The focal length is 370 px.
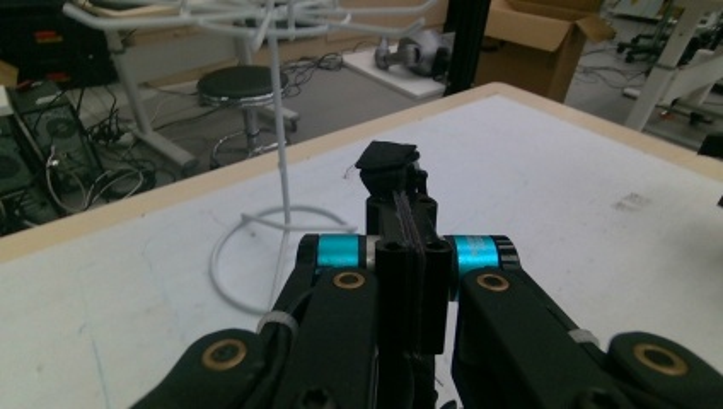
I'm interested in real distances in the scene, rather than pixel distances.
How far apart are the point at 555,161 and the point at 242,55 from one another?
5.758 ft

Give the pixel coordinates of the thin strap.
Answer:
(401,224)

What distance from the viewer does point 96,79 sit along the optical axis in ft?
7.49

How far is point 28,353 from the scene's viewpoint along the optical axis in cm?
26.2

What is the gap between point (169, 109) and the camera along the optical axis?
84.26 inches

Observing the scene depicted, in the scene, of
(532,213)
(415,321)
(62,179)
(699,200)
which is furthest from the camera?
(62,179)

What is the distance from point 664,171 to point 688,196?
0.06 meters

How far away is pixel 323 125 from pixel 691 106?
86.73 inches

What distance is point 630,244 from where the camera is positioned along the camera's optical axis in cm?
37.2

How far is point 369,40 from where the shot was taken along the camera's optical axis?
3.21 metres

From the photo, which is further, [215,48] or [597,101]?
[597,101]

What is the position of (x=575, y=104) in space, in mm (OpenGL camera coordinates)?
(1403, 657, -2414)

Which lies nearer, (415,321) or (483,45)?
(415,321)

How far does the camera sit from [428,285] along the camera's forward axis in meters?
0.09

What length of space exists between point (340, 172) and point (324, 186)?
0.04 meters

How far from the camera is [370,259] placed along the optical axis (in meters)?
0.09

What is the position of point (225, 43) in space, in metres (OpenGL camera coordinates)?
(-0.662, 0.788, -1.797)

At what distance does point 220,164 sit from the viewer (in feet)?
5.53
